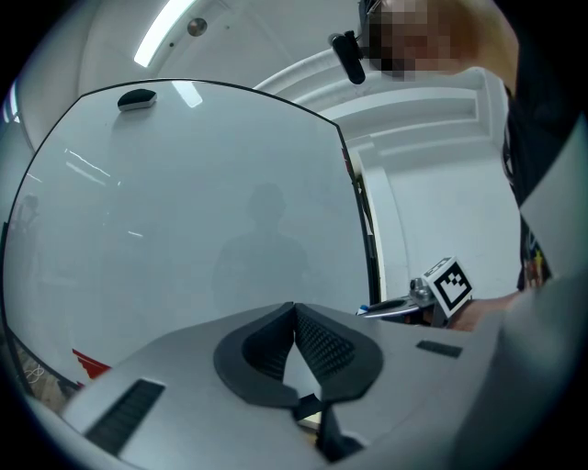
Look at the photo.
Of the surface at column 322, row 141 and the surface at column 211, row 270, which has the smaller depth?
The surface at column 211, row 270
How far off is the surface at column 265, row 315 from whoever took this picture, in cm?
8.6 centimeters
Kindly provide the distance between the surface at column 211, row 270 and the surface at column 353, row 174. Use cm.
49.7 centimeters
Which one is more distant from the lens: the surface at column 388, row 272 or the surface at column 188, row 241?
The surface at column 388, row 272
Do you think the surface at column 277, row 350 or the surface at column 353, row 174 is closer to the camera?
The surface at column 277, row 350
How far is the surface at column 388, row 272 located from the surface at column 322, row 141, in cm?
60.6 centimeters
